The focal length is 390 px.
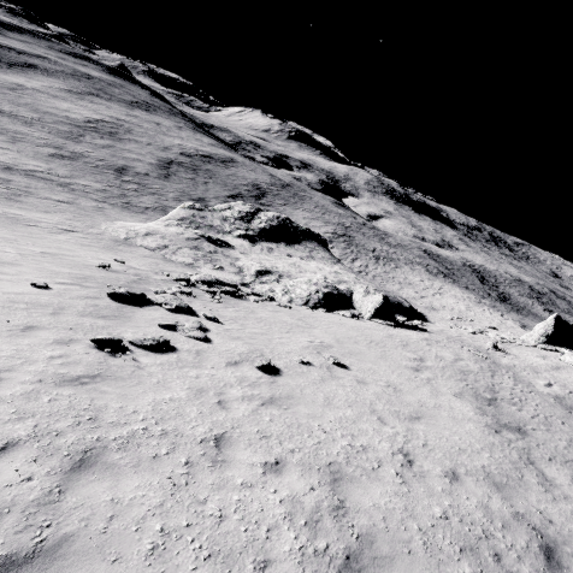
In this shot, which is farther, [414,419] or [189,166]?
[189,166]

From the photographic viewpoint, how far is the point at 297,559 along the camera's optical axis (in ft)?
16.8

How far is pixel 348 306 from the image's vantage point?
26106 millimetres

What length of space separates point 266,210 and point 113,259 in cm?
5118

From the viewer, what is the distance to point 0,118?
56.8 metres

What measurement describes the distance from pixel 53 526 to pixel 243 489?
255 cm

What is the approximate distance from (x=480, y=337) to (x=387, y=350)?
15.5 metres

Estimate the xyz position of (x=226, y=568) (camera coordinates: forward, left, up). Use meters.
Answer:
(4.71, 0.71, -3.40)

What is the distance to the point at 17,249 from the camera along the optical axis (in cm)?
1699

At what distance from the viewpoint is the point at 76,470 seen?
5483 millimetres

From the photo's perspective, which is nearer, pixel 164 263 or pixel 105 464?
pixel 105 464

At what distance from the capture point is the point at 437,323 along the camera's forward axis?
1366 inches

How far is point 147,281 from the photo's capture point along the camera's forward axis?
18.5 metres

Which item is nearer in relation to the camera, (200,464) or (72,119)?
(200,464)

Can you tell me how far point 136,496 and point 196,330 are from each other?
23.5 feet

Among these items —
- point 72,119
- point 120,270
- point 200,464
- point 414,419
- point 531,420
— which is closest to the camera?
point 200,464

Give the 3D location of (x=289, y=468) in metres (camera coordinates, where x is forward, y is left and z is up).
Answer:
(6.85, -0.06, -3.22)

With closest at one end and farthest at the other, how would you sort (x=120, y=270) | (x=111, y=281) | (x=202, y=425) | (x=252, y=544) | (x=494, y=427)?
1. (x=252, y=544)
2. (x=202, y=425)
3. (x=494, y=427)
4. (x=111, y=281)
5. (x=120, y=270)

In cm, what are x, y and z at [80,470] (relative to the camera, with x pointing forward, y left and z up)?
(550, 288, -257)

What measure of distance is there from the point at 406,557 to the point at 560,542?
3846 mm

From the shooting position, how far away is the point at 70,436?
6120 millimetres

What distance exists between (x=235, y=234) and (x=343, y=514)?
3568cm

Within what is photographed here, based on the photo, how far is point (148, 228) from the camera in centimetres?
3086
